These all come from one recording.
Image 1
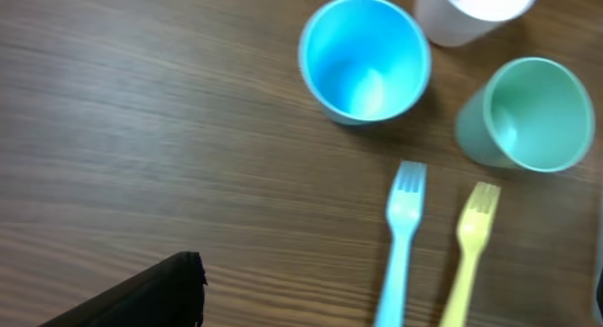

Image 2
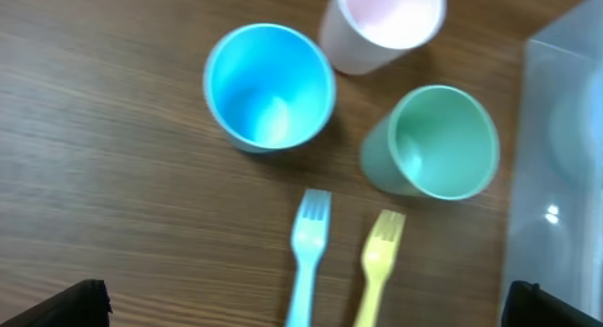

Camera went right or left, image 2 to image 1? Left
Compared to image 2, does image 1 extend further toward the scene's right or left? Left
